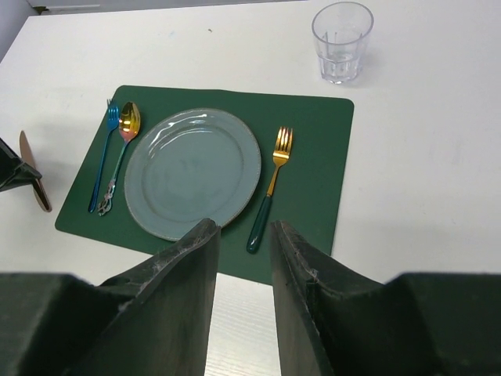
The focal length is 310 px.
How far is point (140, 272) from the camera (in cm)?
7.9
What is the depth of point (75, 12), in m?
0.77
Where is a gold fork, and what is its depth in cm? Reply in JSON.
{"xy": [284, 139], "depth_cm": 46.9}
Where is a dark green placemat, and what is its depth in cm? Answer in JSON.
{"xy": [307, 195], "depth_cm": 43.4}
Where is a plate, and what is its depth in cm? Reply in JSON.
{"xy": [193, 168], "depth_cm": 48.5}
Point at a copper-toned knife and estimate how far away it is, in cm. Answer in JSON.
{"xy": [45, 207], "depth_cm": 52.7}
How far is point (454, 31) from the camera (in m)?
0.48
